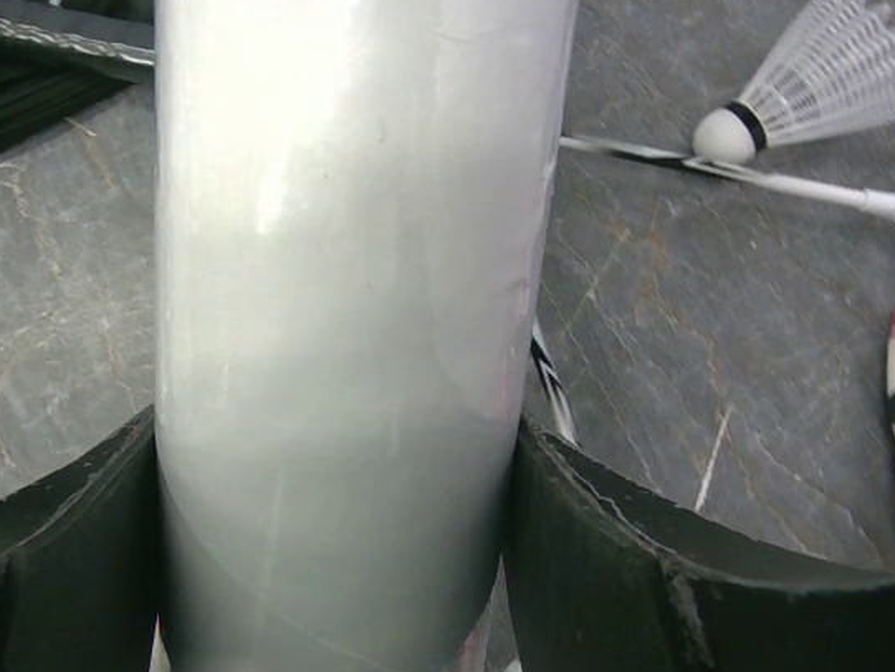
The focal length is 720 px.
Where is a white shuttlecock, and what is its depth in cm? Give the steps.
Location: (831, 86)
Edges: (787, 27), (817, 138)
Apparent span = √((817 − 787)² + (138 − 27)²) = 115 px
Physical span ≈ 5.0 cm
Depth = focal length × physical span ÷ apparent span = 720 × 5.0 ÷ 115 = 31.3 cm
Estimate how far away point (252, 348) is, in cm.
9.7
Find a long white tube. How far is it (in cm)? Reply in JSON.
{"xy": [364, 53], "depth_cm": 8.6}
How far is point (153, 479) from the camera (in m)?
0.118
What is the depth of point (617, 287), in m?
0.318
